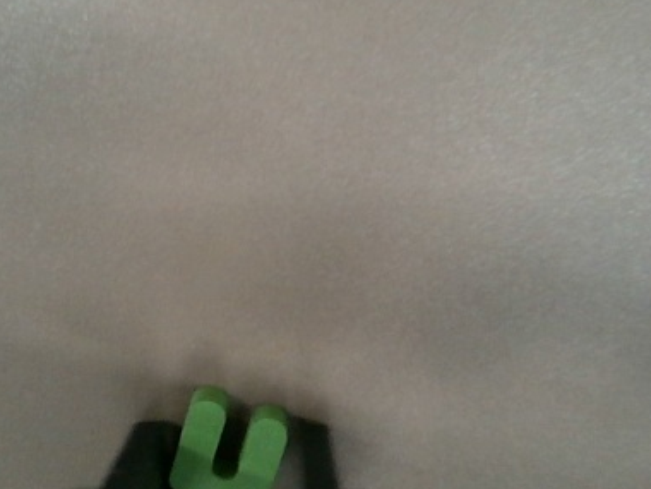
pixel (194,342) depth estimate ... 14.8 cm
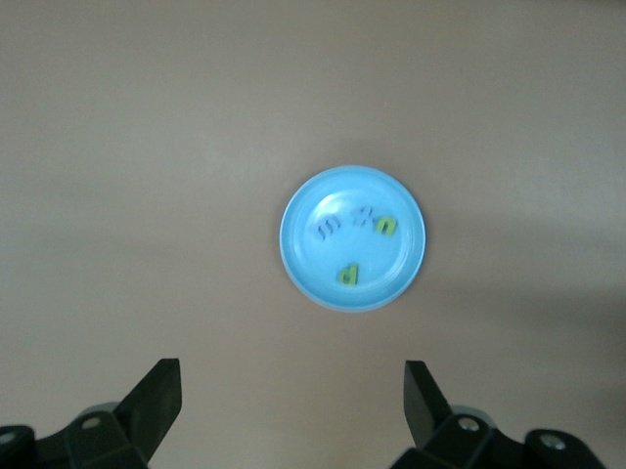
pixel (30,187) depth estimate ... 59.3 cm
